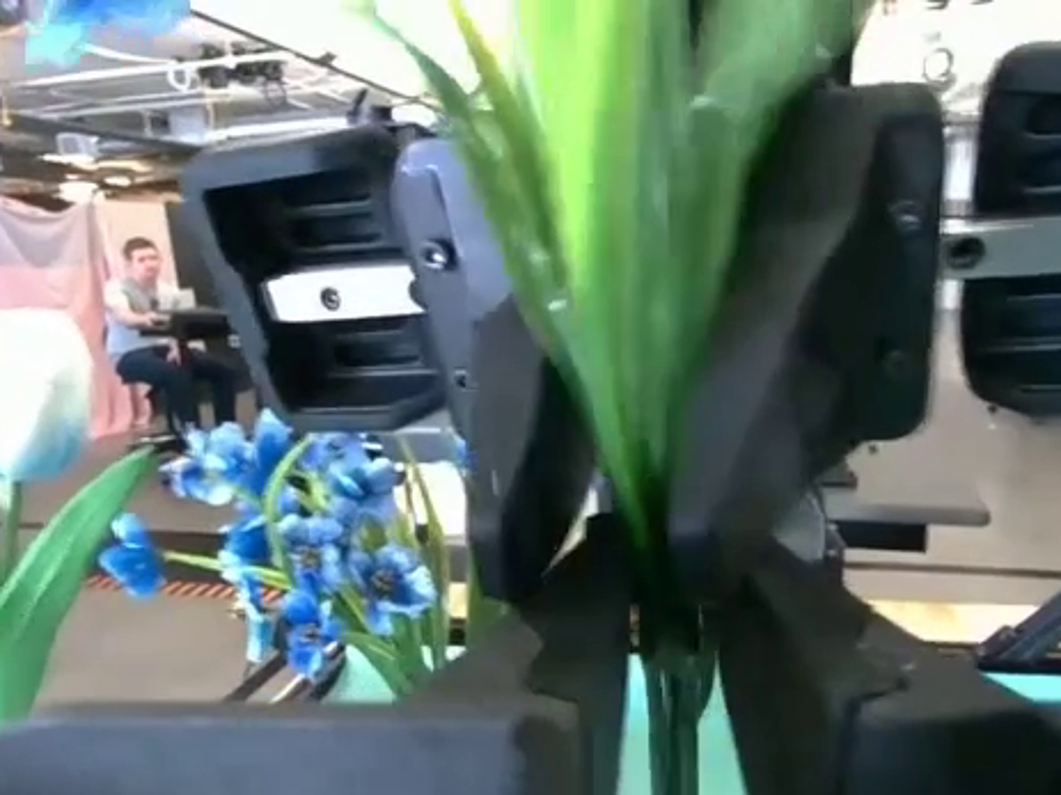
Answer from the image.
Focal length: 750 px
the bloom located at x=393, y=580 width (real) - 24 millimeters
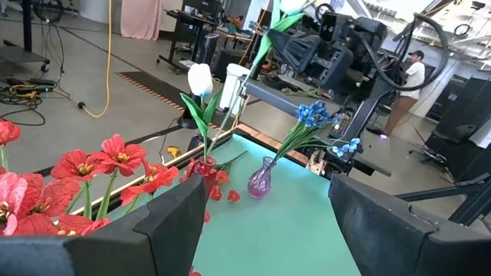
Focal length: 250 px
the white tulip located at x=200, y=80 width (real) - 33 millimeters
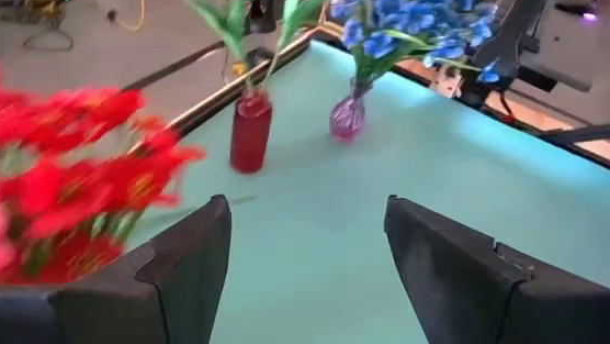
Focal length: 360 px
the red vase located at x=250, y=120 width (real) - 48 millimeters
